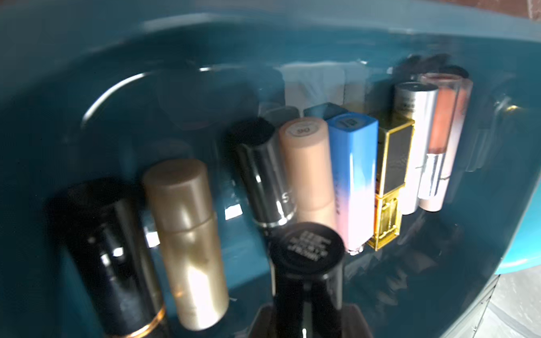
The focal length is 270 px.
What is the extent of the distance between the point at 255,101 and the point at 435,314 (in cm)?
16.9

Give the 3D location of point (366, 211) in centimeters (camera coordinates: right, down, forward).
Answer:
(5.3, 2.2, 14.2)

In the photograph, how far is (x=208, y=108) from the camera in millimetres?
102

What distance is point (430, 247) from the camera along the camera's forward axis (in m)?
0.199

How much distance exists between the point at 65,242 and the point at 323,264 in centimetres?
7.5

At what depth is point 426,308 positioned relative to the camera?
0.166m

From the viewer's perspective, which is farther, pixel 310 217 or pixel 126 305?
pixel 310 217

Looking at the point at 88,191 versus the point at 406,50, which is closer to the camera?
the point at 88,191

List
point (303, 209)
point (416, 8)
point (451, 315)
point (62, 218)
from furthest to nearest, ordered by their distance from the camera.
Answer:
point (451, 315) > point (303, 209) > point (62, 218) > point (416, 8)

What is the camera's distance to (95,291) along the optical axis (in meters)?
0.092

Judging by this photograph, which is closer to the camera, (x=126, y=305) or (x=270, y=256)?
(x=270, y=256)

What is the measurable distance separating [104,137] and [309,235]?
6.9 cm

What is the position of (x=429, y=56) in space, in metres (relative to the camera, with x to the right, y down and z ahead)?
(0.093, -0.061, 0.144)

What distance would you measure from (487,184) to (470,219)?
2.9 centimetres

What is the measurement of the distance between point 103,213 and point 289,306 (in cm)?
5.7

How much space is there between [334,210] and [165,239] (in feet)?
0.252

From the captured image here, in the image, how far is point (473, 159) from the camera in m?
0.176

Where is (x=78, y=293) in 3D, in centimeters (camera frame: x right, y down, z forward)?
(-6.2, 3.9, 10.0)

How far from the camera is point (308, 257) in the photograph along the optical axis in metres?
0.066

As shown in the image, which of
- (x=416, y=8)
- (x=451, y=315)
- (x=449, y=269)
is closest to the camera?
(x=416, y=8)

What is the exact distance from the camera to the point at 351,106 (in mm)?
134

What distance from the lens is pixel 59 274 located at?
0.306 feet

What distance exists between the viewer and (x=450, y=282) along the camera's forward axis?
0.179m
